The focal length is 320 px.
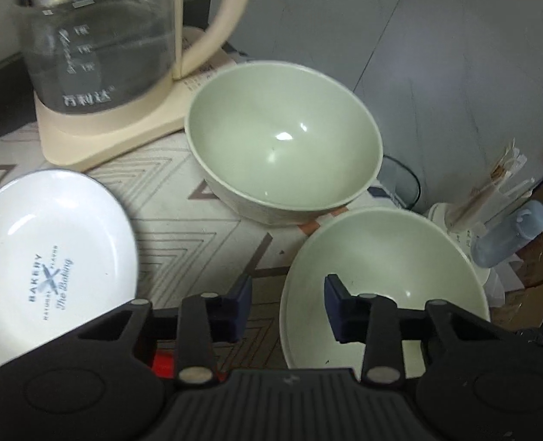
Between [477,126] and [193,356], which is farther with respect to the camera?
[477,126]

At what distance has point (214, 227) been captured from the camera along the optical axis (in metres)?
0.255

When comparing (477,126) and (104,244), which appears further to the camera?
(477,126)

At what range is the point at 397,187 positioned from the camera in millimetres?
952

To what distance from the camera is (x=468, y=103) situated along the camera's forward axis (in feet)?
2.119

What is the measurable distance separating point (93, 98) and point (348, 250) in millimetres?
223

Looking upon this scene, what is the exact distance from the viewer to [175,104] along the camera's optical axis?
277 millimetres

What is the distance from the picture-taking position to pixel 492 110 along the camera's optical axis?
0.597m

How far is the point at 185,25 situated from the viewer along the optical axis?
375 millimetres

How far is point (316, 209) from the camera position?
194mm

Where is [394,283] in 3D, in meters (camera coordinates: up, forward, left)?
(-0.049, 0.227, -0.093)

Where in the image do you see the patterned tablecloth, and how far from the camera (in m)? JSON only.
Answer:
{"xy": [190, 219], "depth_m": 0.254}

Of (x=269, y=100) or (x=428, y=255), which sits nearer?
(x=428, y=255)

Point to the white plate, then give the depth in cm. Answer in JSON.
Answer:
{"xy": [43, 258], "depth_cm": 20.9}

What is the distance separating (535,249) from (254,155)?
1.013m

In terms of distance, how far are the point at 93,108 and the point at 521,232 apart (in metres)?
0.672

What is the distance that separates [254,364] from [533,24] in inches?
30.57

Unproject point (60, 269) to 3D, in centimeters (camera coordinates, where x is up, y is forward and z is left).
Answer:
(-4.0, 20.9, 16.5)

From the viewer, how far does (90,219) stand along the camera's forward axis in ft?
0.728

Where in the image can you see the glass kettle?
(99, 34)
